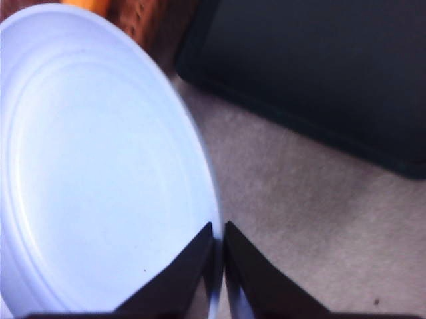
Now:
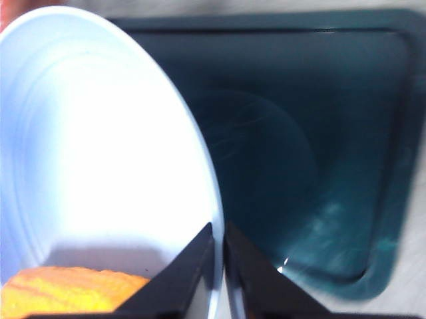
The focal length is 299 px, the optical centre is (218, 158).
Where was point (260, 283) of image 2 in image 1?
on the gripper
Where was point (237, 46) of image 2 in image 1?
out of view
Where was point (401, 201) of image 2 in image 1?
out of view
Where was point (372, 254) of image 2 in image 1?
out of view
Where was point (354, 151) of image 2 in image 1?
out of view
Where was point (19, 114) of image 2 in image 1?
out of view
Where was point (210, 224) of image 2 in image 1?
on the gripper
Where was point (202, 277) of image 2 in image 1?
on the gripper
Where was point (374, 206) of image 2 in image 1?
out of view
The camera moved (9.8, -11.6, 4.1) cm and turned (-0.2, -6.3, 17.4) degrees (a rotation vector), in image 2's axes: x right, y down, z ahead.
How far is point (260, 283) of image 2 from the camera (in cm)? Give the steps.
Same point in image 1: it moves with the camera, so can't triangulate
Estimated depth ≈ 7.5 cm
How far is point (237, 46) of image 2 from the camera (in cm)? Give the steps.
Same point in image 1: out of view, so can't triangulate
Estimated depth ≈ 20.6 cm
